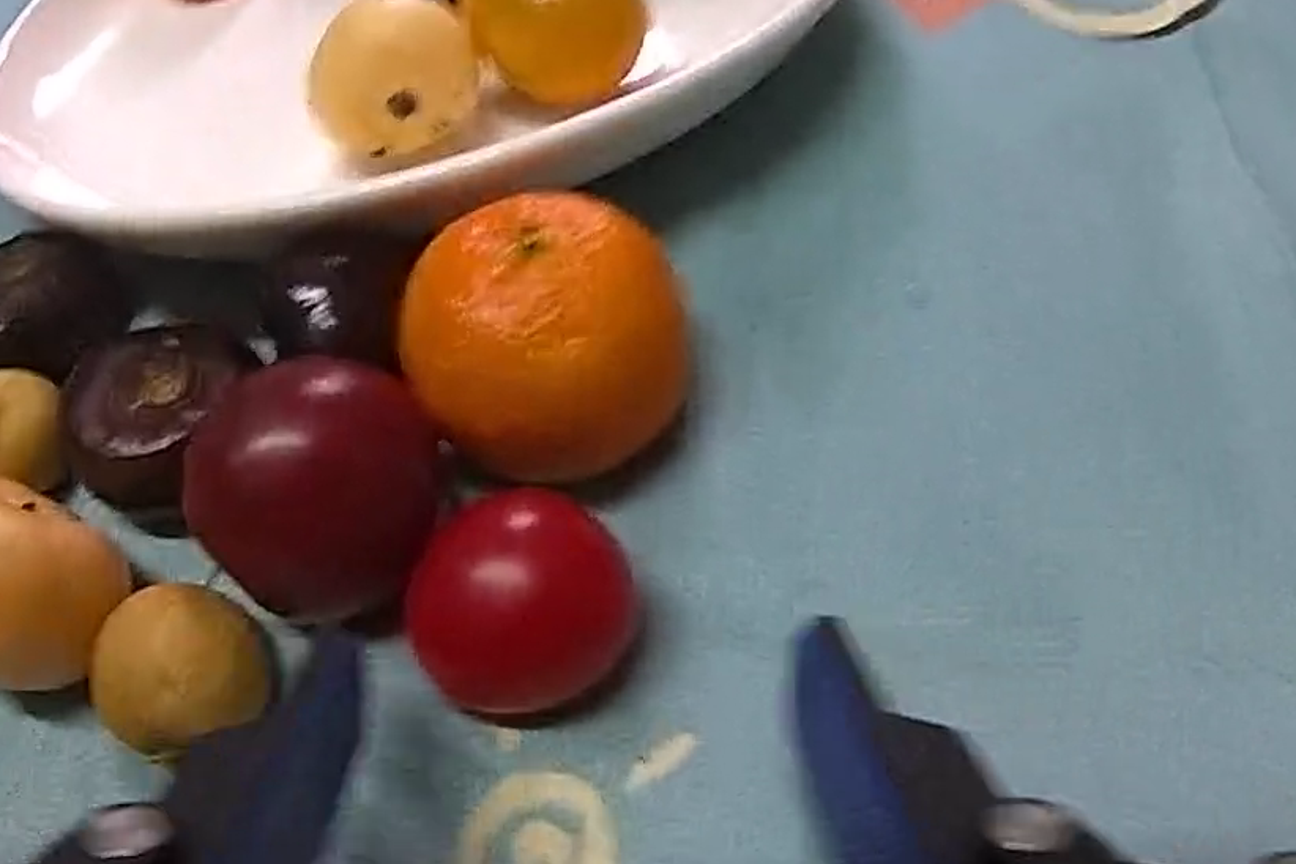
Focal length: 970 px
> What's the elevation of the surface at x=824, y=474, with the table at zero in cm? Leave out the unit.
0.0
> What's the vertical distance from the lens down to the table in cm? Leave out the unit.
13.1
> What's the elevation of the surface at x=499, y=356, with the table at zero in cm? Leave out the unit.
2.8
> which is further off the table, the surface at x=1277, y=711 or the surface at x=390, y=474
surface at x=390, y=474
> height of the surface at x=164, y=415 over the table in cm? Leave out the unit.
1.7
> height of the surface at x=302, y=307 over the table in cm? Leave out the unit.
2.1
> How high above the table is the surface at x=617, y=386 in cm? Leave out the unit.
2.2
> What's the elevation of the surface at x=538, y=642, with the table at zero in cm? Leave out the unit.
1.7
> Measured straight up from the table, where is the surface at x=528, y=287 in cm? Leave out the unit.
3.3
